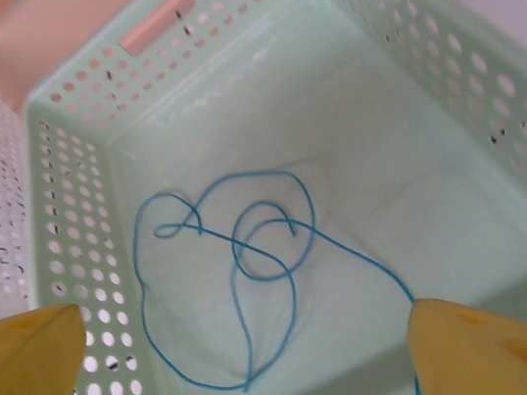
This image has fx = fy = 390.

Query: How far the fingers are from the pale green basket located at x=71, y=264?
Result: about 19 centimetres
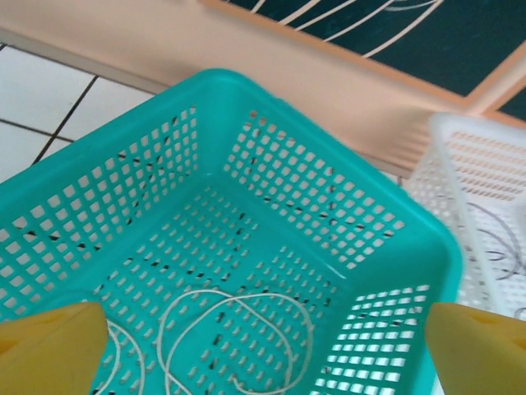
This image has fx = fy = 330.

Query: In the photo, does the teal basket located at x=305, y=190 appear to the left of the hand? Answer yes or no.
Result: no
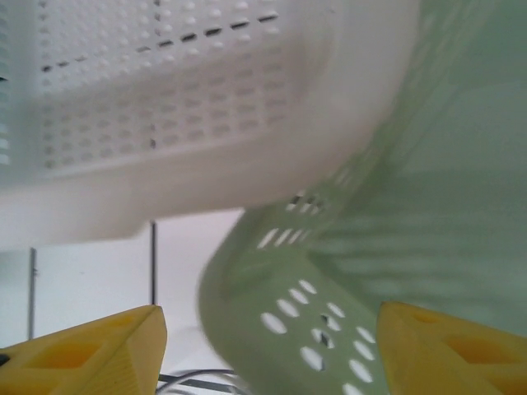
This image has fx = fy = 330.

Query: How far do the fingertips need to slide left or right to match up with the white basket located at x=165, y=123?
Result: left: 6 centimetres
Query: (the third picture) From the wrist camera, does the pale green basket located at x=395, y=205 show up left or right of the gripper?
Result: right
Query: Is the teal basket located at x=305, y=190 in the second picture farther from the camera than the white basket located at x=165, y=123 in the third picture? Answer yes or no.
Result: yes
